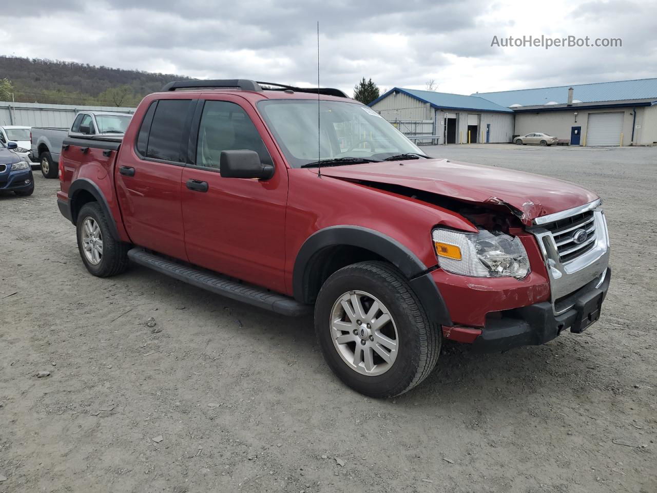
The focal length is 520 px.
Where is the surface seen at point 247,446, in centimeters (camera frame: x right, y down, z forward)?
(-44, 108, 280)

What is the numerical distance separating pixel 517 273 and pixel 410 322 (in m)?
0.64

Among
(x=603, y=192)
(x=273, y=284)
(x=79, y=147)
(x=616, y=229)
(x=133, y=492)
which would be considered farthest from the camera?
(x=603, y=192)

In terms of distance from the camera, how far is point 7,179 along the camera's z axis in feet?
37.4

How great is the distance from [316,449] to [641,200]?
10190 millimetres

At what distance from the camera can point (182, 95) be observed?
4.51 m

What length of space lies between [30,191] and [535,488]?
1260 centimetres

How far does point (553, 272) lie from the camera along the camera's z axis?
9.61ft

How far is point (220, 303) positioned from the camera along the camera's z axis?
4.93 m

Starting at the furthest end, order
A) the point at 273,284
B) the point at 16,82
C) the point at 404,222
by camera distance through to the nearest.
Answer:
the point at 16,82 → the point at 273,284 → the point at 404,222

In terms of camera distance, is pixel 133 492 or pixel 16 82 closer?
pixel 133 492

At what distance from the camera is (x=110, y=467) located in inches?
103

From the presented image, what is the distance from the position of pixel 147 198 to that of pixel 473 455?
344 centimetres

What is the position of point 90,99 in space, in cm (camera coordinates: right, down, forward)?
(-2449, -1510, 5297)

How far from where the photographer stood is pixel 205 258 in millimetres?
4234

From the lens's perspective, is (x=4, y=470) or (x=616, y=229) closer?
(x=4, y=470)

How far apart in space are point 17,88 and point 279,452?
64325 millimetres

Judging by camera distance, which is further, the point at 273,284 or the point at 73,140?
the point at 73,140

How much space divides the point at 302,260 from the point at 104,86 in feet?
190

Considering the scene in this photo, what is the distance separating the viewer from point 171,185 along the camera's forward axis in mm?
4363

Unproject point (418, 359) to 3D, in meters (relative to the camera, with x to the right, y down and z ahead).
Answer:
(0.51, 0.64, 2.95)

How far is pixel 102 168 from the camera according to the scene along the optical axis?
5.25 meters

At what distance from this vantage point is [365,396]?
3283mm
